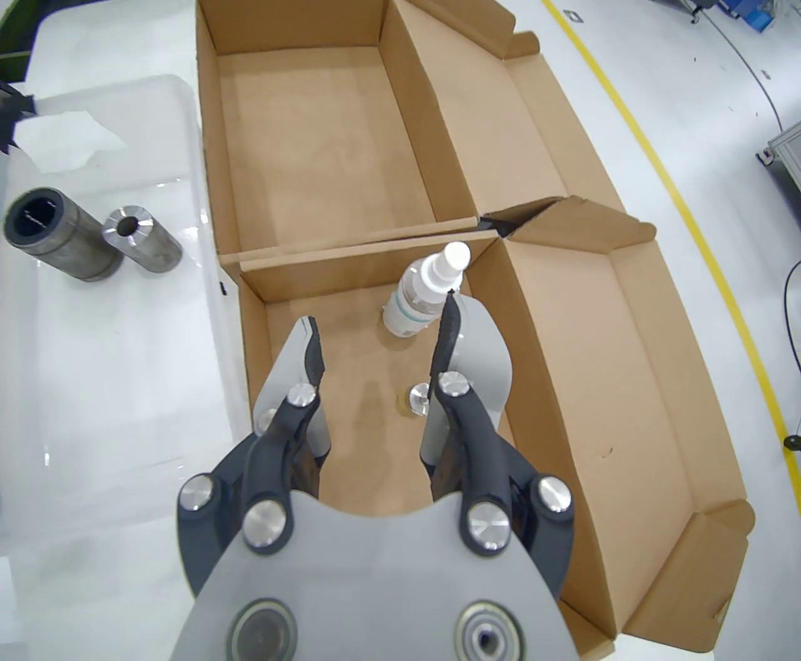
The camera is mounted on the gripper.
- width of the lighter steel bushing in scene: 3.7 centimetres
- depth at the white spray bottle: 19.1 centimetres
